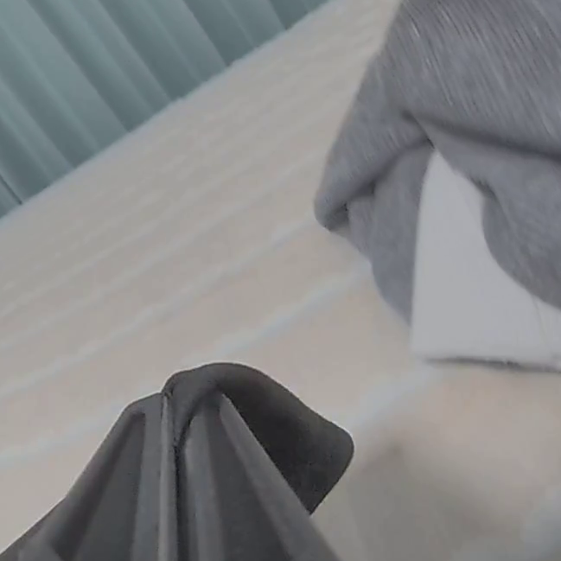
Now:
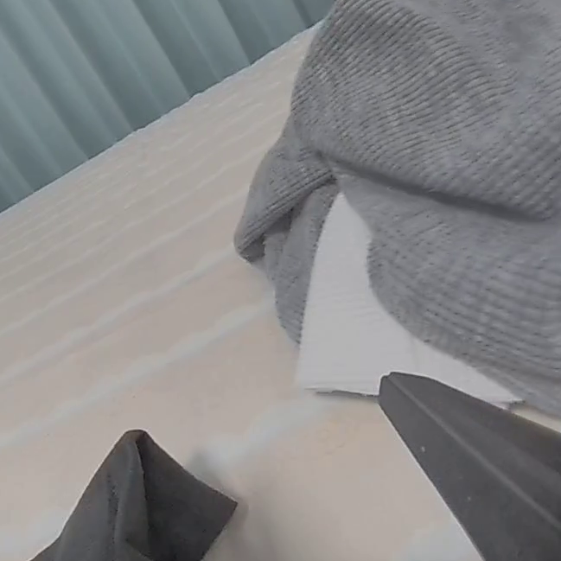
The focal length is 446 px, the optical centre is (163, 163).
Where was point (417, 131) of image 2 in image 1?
[529, 90]
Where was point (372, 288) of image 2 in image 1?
[490, 250]
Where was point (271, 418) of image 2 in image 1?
[382, 388]
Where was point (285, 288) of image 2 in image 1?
[382, 255]
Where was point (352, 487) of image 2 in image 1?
[476, 451]
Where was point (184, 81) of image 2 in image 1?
[218, 48]
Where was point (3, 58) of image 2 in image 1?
[34, 36]
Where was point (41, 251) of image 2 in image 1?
[95, 228]
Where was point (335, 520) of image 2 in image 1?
[463, 485]
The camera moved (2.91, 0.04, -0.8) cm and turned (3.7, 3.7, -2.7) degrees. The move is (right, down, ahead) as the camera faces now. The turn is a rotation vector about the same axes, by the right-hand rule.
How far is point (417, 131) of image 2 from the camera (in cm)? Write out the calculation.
In image 1: (529, 90)
Lens distortion: too large to triangulate
Estimated depth ≈ 14.3 cm
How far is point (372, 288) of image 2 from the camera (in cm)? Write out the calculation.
In image 1: (490, 250)
Lens distortion: too large to triangulate
Estimated depth ≈ 14.2 cm
